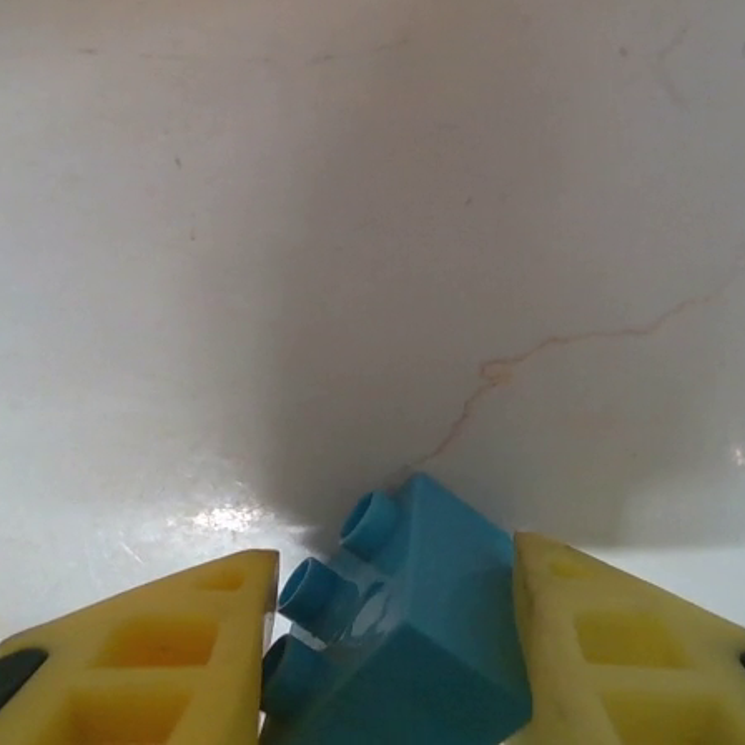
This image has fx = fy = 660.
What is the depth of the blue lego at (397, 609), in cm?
7.3
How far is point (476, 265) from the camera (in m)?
0.087
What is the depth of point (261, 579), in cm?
8.1
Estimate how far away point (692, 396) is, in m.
0.090
